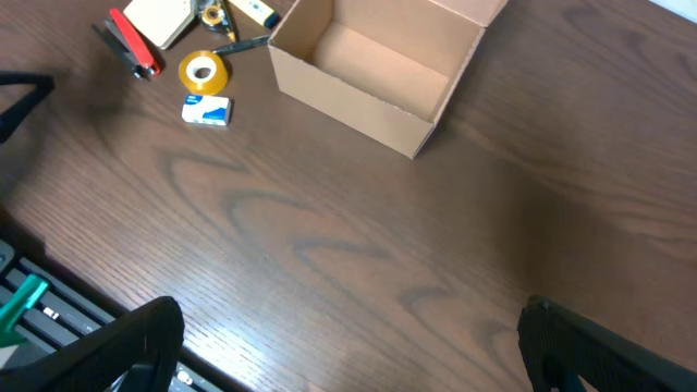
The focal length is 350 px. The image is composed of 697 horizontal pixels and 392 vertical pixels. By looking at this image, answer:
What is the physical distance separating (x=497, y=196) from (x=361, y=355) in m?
0.25

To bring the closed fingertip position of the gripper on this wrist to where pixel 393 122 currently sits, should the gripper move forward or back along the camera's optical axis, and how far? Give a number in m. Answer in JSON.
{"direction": "forward", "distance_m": 0.283}

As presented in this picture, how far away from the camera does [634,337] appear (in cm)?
40.2

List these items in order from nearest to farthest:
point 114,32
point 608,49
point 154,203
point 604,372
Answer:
1. point 604,372
2. point 154,203
3. point 114,32
4. point 608,49

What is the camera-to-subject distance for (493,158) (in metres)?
0.45

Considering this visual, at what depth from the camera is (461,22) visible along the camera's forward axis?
38.0 cm

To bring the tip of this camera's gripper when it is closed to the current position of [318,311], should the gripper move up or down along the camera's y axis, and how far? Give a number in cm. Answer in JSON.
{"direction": "down", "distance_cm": 9.6}

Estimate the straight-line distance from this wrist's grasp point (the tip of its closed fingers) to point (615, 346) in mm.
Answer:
59

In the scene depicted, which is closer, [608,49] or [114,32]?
[114,32]

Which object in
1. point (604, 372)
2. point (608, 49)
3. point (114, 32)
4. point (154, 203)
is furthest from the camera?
point (608, 49)

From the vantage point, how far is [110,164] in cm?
42.1

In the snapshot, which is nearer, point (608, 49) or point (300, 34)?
point (300, 34)

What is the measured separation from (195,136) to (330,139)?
16.6 centimetres

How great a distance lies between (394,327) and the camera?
1.288 feet

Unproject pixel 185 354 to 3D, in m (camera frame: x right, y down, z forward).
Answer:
(-0.171, 0.172, 0.376)

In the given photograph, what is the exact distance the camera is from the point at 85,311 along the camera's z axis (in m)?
0.36

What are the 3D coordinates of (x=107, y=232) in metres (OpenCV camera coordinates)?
(-0.274, 0.044, 0.402)

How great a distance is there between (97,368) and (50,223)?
0.44m

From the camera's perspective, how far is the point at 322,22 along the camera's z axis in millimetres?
455

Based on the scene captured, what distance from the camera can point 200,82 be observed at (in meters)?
0.43

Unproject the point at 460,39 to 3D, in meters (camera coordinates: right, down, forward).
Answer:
(0.131, -0.177, 0.402)

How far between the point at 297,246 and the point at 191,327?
0.472ft

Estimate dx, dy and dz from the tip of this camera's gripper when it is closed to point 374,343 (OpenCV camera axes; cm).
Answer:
(3.2, 12.9, 29.3)

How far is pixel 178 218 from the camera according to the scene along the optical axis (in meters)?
0.41

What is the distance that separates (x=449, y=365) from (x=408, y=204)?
0.605 ft

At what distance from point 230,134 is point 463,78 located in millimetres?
313
